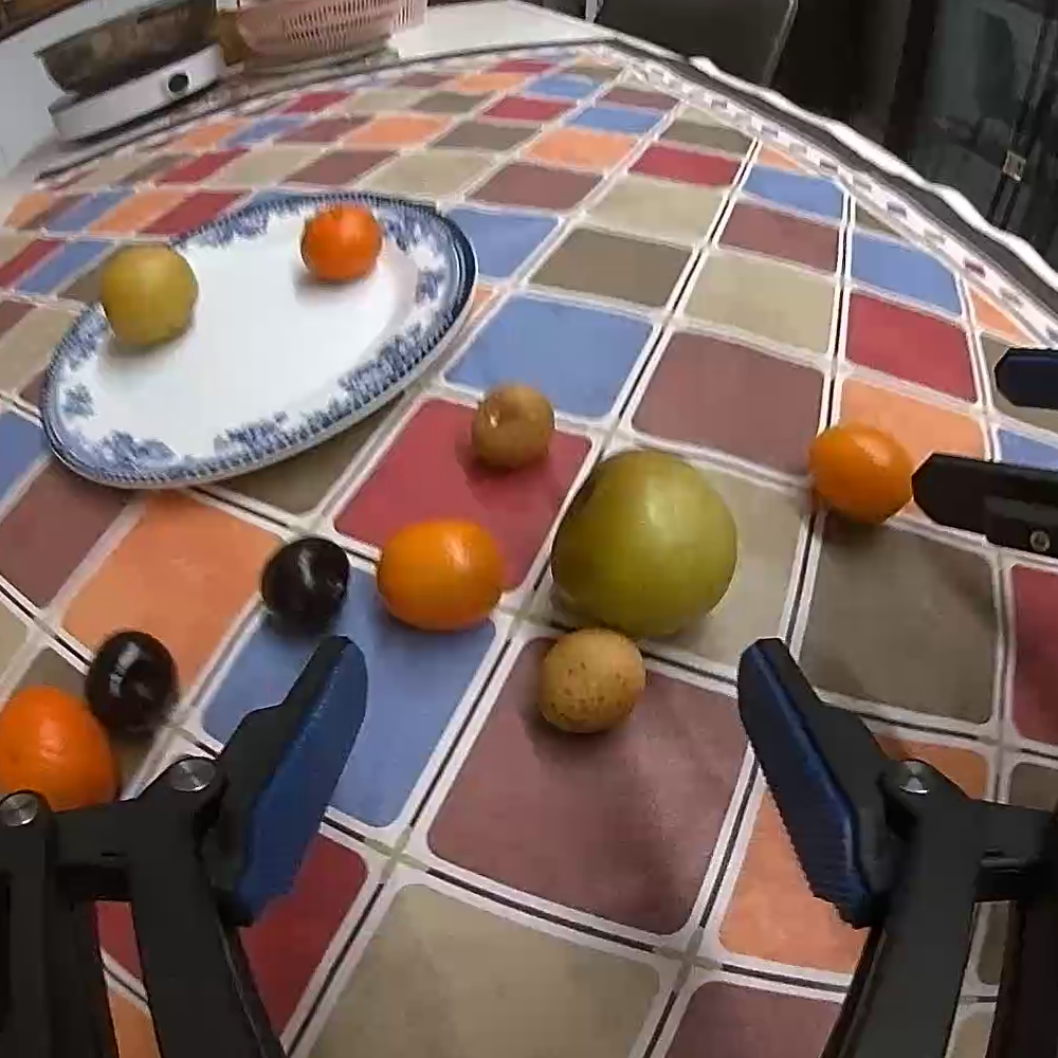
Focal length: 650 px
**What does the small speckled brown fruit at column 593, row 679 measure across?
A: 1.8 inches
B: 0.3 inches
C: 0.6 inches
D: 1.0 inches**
D

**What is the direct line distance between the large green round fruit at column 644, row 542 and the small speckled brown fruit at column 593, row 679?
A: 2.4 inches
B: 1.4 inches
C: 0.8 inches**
B

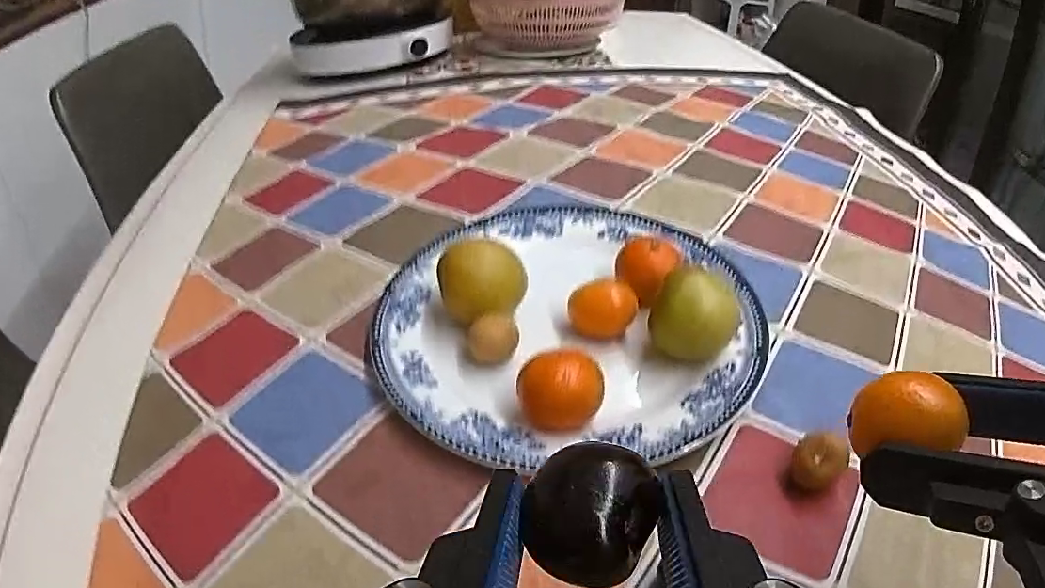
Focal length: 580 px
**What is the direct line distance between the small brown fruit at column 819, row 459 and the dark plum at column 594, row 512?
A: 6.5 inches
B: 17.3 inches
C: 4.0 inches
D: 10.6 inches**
A

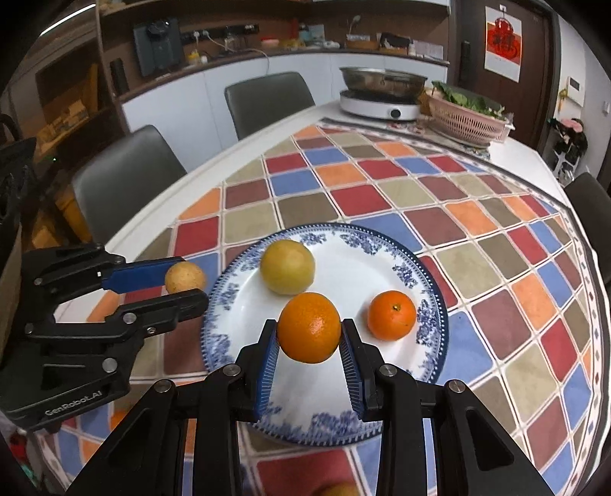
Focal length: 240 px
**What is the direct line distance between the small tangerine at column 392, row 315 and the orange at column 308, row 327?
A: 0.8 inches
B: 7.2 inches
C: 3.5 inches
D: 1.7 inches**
C

